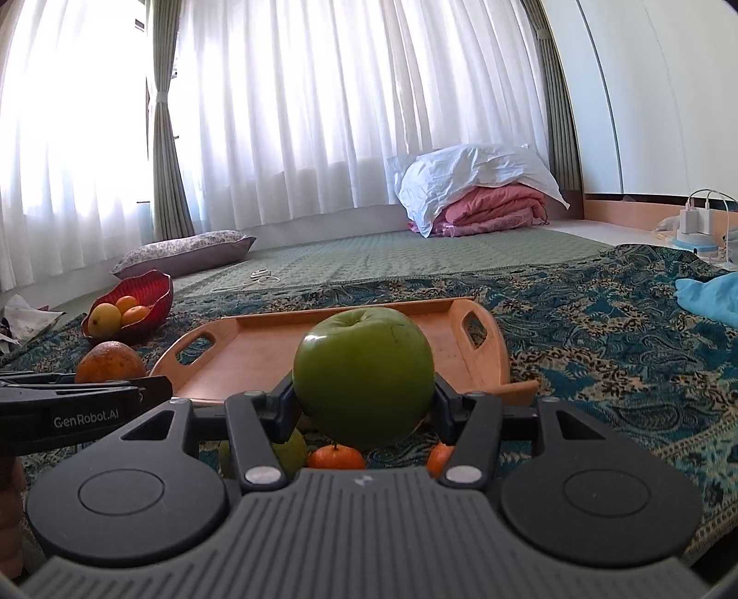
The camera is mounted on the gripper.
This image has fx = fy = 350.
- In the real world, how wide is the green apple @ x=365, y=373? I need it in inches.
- About 1.9 inches
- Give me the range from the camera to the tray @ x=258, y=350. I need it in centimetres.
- About 41.8 centimetres
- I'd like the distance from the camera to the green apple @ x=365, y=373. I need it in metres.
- About 0.105 metres
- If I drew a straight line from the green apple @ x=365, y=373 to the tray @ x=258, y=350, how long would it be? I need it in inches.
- About 13.5 inches
